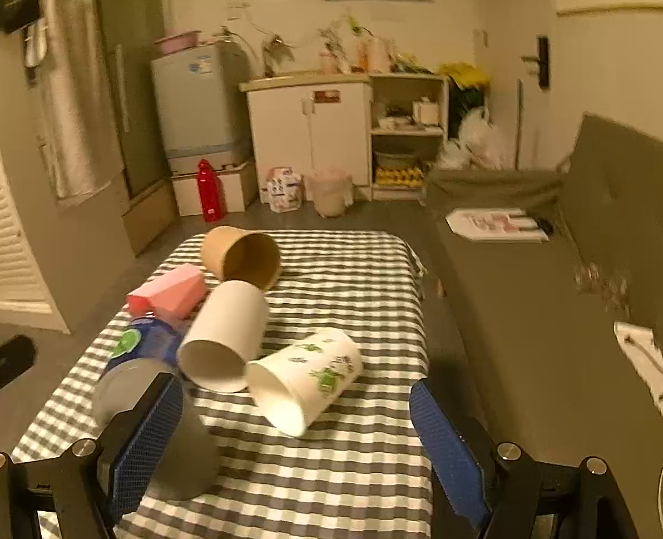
In the real scene, the spot at pixel (39, 248) and the grey sofa located at (576, 358) are separated by 167cm, point to point.
The range from the camera to the grey cup located at (191, 461) is 19cm.
In the real scene, the spot at pixel (137, 153) and the spot at pixel (213, 346) are separated by 183cm, point to point.
The distance from the camera to the spot at pixel (281, 444) is 26cm.
Measured point to point, the spot at pixel (538, 80) and the grey cup located at (191, 461) are 182cm apart.
By my estimate, the green-print cup located at (306, 377) is 24cm from the camera.
The estimated depth of the grey sofa located at (576, 358) from the camera is 56cm.
